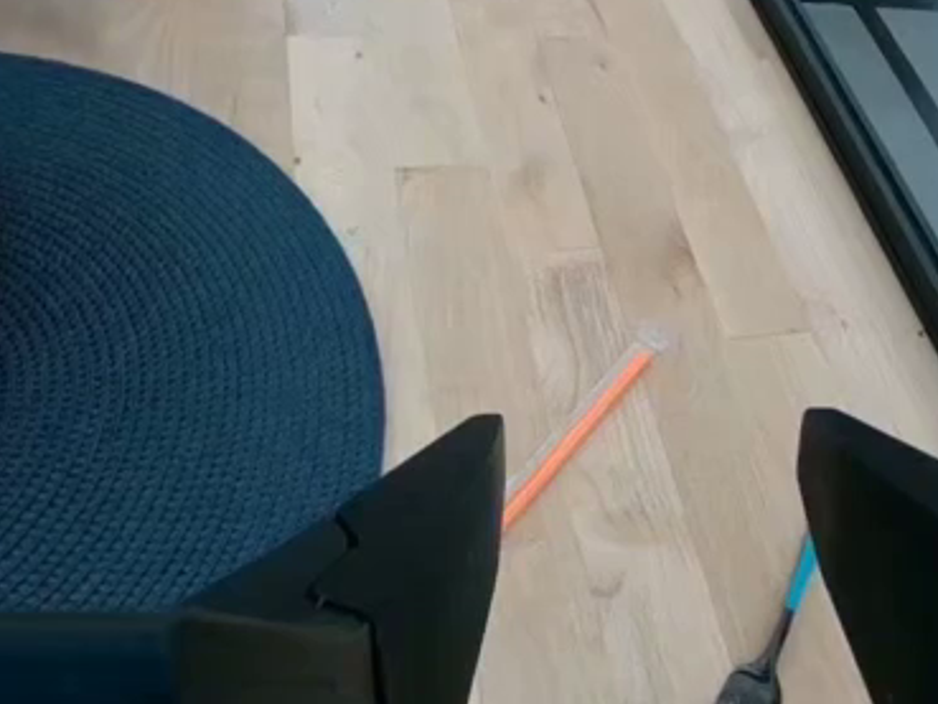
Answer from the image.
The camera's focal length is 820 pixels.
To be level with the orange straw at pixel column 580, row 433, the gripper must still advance 208 mm.
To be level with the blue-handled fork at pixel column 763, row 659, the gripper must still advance 144 mm.
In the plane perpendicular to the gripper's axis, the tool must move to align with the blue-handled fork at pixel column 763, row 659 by 62 mm right and 177 mm down.
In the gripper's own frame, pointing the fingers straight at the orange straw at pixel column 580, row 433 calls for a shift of 7 mm left and 117 mm down.
